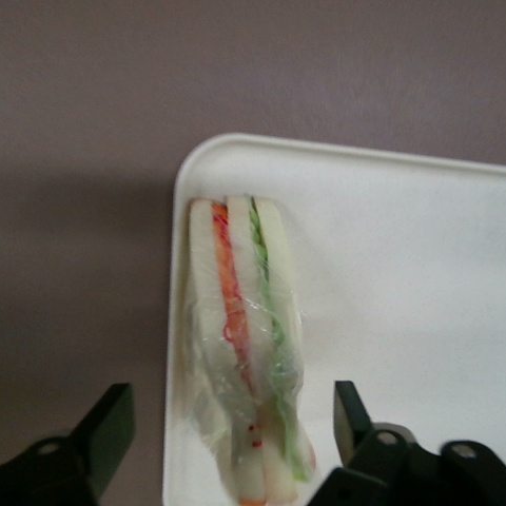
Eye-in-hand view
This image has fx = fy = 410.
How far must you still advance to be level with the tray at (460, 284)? 4 inches
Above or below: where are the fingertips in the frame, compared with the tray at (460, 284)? below
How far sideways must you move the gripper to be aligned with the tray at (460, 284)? right 5 inches
